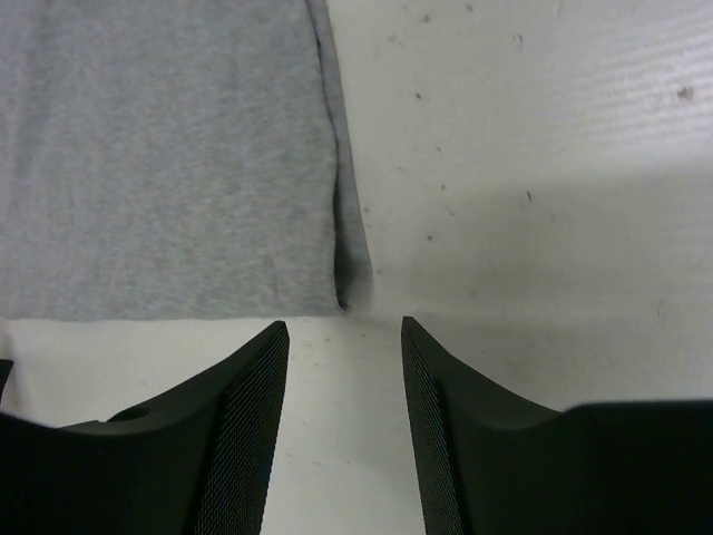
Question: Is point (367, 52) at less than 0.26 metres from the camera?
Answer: yes

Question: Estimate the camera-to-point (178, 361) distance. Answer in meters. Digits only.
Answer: 0.26

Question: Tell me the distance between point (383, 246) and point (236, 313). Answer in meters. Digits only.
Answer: 0.09

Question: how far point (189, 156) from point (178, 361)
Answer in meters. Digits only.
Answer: 0.12

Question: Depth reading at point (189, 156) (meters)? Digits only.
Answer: 0.21

